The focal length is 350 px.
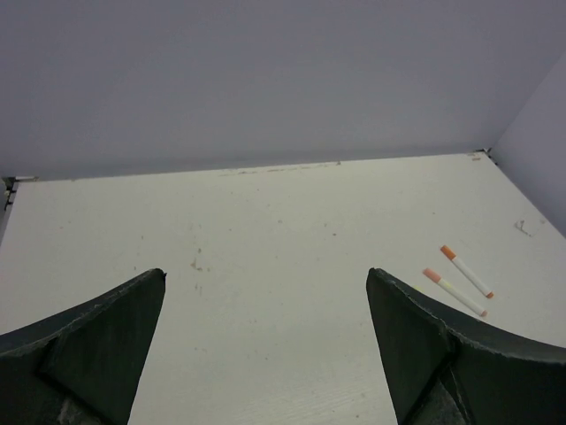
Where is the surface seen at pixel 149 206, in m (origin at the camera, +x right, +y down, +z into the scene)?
(-0.261, -0.016, 0.647)

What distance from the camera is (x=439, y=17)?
629 millimetres

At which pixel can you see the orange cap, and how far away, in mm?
(448, 252), 681 mm

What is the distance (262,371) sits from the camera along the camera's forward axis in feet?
1.587

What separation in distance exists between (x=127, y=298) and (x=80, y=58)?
0.554m

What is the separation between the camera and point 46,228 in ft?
1.905

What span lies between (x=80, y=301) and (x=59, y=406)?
0.510 meters

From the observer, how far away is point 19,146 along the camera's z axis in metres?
0.599

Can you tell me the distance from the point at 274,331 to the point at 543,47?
0.830 meters

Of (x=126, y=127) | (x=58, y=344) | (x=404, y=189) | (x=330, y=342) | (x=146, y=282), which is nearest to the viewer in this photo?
(x=58, y=344)

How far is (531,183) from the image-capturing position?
2.896 ft

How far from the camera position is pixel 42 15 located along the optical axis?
18.34 inches

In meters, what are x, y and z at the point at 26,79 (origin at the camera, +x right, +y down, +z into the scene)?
(-0.400, -0.207, 0.521)

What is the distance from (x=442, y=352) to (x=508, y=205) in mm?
883

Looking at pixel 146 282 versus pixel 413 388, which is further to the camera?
pixel 146 282

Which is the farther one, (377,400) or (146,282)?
(377,400)

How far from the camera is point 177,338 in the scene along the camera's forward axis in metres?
0.496

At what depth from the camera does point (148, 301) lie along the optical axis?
0.420 ft
